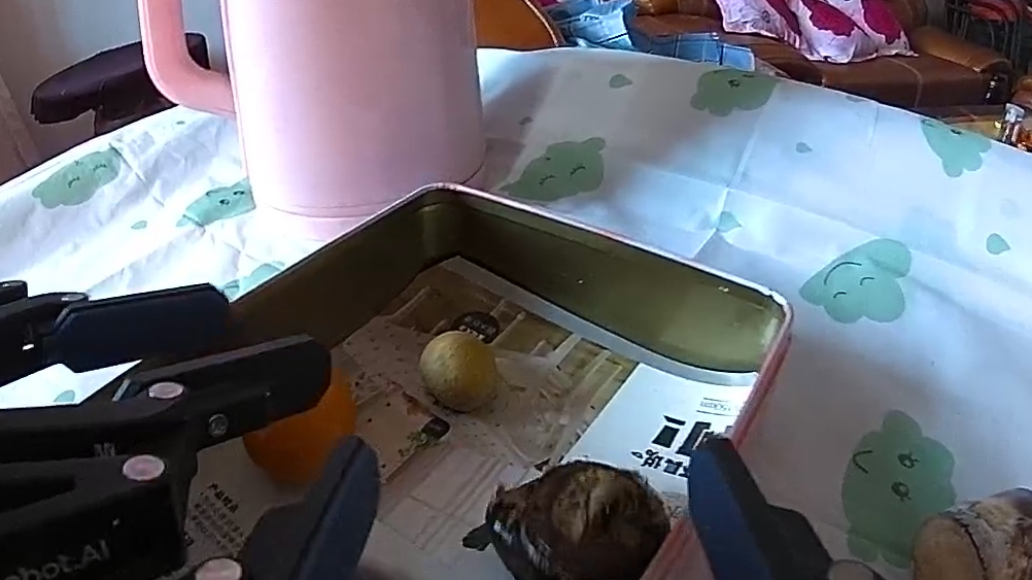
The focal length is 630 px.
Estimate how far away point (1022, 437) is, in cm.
18.9
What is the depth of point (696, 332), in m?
0.22
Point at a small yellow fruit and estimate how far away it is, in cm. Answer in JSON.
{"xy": [456, 365], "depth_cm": 20.3}
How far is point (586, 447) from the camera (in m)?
0.20
